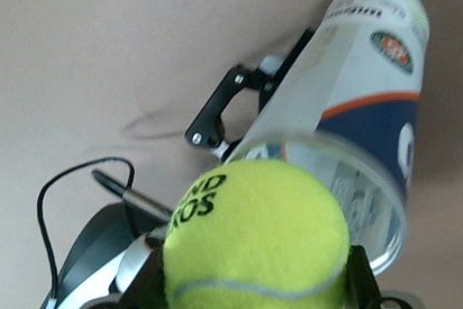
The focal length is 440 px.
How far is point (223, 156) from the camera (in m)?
0.32
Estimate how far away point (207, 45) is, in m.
0.40
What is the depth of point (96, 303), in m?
0.12
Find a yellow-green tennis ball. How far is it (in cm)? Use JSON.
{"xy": [257, 239], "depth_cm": 12.8}
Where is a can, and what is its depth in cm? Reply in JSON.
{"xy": [341, 115], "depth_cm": 20.1}
